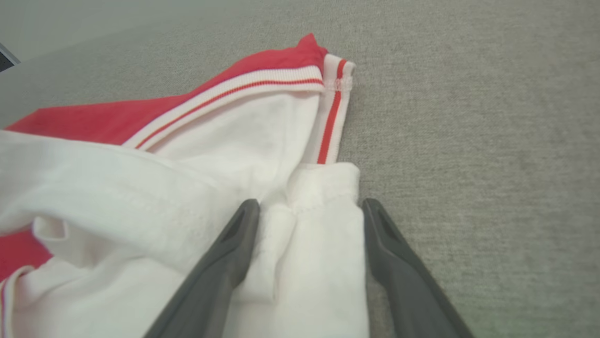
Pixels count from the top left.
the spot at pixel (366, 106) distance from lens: 126 millimeters.
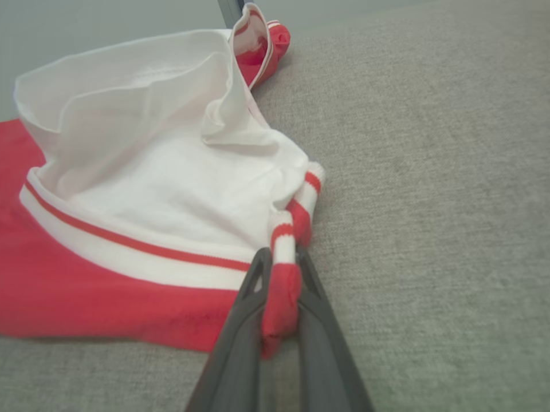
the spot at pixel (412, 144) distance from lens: 124 millimeters.
